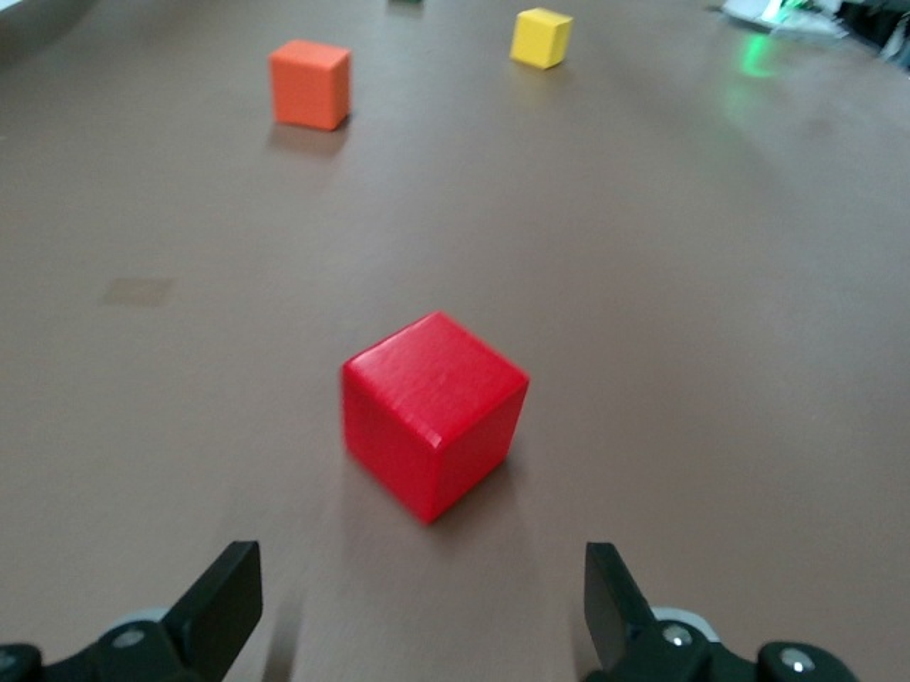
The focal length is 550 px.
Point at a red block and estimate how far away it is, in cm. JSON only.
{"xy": [434, 414], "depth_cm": 18.0}
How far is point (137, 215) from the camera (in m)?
0.32
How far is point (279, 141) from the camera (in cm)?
41.6
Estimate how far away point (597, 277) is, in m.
0.34
